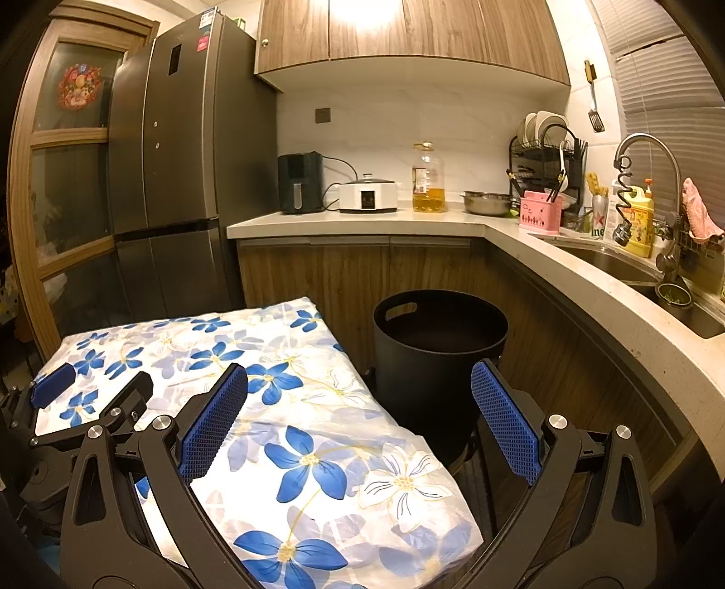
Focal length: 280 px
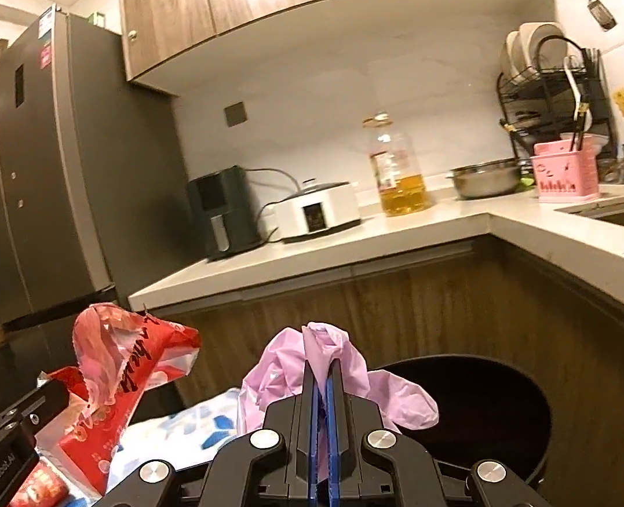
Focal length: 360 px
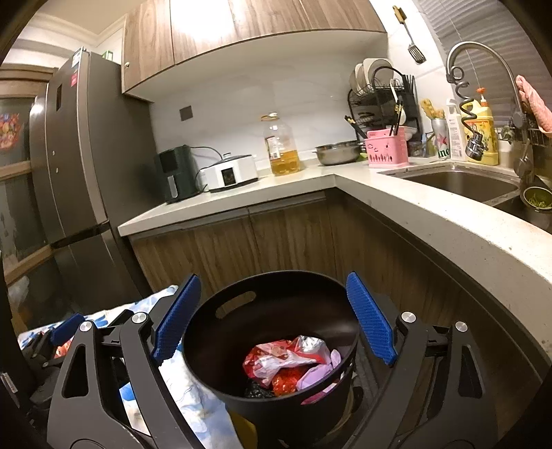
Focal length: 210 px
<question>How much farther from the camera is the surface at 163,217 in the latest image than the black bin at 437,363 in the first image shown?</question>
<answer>17.6 inches</answer>
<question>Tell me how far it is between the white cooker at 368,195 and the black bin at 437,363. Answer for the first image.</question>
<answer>36.4 inches</answer>
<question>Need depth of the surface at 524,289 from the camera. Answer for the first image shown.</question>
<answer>23.8 inches</answer>
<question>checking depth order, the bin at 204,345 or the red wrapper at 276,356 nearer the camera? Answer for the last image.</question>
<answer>the bin</answer>
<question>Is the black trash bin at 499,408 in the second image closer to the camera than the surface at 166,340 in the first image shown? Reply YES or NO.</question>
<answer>YES</answer>
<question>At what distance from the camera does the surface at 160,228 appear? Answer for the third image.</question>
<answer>31.5 inches</answer>
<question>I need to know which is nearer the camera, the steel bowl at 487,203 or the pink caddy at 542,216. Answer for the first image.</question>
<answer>the pink caddy</answer>
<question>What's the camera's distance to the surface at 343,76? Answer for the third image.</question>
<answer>41.8 inches</answer>
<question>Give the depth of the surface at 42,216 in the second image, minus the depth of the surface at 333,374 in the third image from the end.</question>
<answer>14.6 inches</answer>
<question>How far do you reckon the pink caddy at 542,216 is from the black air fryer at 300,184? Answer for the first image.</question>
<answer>39.5 inches</answer>
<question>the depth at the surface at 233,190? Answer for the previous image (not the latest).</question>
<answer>47.0 inches</answer>
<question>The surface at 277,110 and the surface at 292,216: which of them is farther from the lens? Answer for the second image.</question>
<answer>the surface at 277,110</answer>
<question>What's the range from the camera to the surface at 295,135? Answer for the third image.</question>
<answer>46.9 inches</answer>
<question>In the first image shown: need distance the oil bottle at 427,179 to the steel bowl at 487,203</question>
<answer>11.8 inches</answer>
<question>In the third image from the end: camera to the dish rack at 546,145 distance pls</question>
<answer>33.8 inches</answer>
